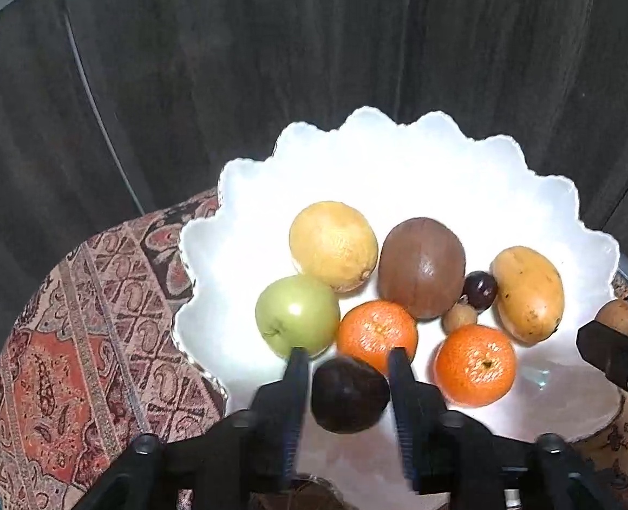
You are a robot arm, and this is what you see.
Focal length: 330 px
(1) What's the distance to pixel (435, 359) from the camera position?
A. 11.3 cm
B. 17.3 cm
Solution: B
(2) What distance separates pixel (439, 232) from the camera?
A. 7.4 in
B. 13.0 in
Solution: A
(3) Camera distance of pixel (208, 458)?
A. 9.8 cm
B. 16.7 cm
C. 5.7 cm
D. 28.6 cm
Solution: C
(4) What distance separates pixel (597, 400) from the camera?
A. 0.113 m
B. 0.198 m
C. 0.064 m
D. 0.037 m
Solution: A
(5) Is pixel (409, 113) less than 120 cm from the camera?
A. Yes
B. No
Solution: A
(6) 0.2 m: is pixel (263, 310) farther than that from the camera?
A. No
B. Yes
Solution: A
